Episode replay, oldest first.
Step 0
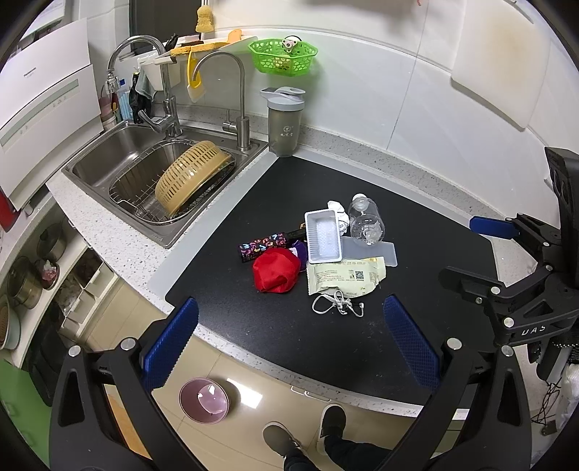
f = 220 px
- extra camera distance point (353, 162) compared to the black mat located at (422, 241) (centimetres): 15.3
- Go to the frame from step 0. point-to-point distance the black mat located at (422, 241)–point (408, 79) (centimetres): 37.0
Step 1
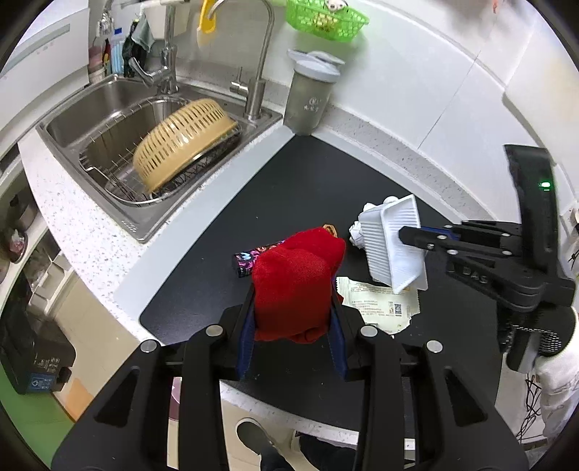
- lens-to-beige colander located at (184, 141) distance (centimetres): 26.8
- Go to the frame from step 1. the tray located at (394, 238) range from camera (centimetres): 20.2
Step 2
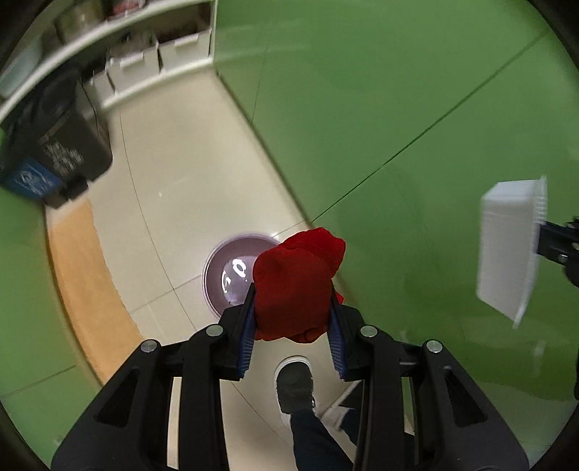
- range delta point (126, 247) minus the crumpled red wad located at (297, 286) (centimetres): 47.2
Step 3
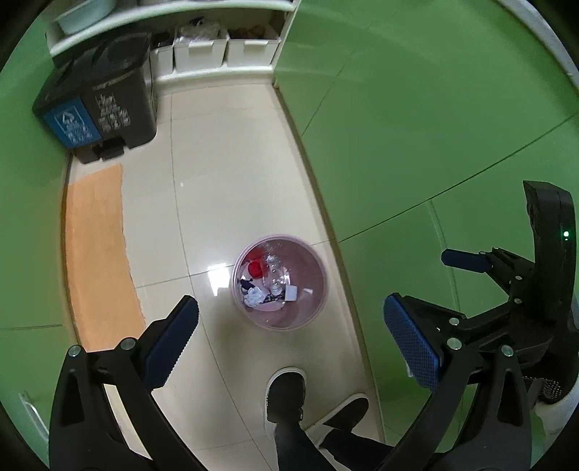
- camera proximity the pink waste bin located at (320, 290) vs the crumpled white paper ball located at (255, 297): pink waste bin
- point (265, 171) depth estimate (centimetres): 74.5
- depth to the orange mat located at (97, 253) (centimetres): 51.4
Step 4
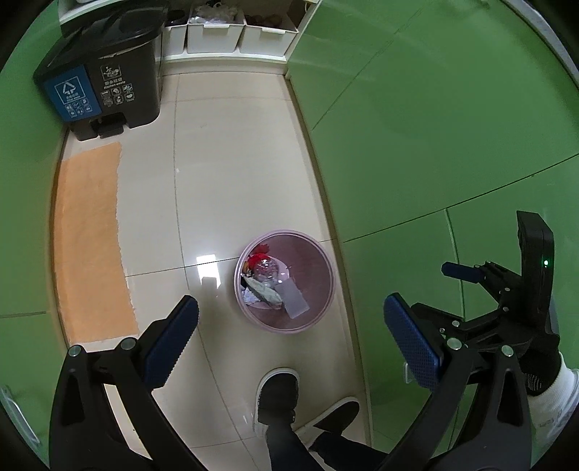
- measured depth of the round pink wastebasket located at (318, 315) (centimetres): 44.7
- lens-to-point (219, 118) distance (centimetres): 67.6
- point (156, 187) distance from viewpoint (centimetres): 56.4
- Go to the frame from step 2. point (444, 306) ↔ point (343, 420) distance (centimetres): 54.4
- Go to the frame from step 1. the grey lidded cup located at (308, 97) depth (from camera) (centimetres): 35.6
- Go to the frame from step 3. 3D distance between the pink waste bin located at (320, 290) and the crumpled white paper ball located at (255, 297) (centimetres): 20.0
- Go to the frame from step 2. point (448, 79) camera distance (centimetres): 14.9
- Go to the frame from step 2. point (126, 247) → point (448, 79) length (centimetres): 83.0
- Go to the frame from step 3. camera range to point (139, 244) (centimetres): 56.9
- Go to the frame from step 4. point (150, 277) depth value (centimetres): 51.4
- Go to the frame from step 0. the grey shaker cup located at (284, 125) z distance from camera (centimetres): 47.5
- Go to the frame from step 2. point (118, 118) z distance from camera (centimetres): 63.0
